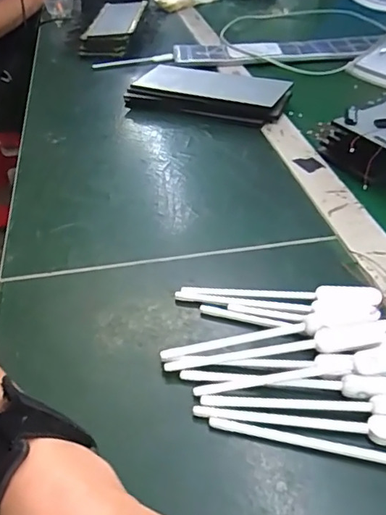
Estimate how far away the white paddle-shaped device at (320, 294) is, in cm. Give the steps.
Edge pixels: (183, 286), (383, 298)
Actual size ≈ 15.5 cm
Apparent size = √((383 - 183)² + (298 - 286)²) = 200 px
Focal length ≈ 500 px
Distance from the camera = focal length × actual size / apparent size = 500 × 15.5 / 200 = 38.8 cm
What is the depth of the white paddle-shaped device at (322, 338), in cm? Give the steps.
Edge pixels: (164, 366), (384, 332)
Actual size ≈ 15.0 cm
Apparent size = √((384 - 164)² + (366 - 332)²) = 223 px
Distance from the camera = focal length × actual size / apparent size = 500 × 15.0 / 223 = 33.6 cm
